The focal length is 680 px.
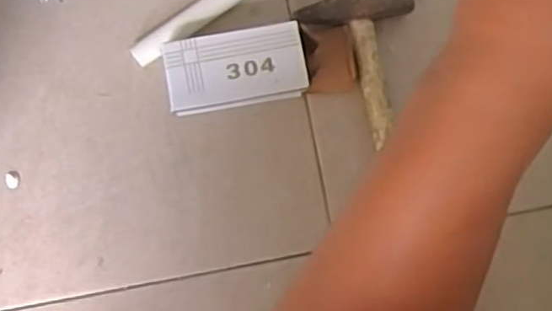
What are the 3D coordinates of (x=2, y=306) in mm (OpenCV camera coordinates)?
(-224, 123, 546)

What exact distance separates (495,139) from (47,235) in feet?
1.394

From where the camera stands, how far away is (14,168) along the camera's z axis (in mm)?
550

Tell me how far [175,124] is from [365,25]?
178 millimetres

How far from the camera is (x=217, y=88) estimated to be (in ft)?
1.698

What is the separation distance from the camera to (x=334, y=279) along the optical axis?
263 millimetres

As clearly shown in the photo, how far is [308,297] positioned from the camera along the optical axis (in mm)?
267

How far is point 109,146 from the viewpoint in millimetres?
557

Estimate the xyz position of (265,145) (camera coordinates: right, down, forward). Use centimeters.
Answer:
(-0.9, -0.9, 57.1)

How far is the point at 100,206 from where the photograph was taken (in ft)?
1.836

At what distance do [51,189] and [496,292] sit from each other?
0.379m

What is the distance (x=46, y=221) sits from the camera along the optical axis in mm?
556

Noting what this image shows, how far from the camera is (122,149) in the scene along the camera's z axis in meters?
0.558

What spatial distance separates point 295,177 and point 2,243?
9.89 inches

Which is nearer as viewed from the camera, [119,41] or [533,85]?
[533,85]

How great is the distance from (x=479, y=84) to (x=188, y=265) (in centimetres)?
38.1

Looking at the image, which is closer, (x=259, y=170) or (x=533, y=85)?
(x=533, y=85)

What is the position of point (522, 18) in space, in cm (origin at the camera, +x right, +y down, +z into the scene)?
(7.9, -4.5, 22.2)

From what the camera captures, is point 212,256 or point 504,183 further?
point 212,256

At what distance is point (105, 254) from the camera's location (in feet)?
1.834

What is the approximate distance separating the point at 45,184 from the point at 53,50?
113 mm
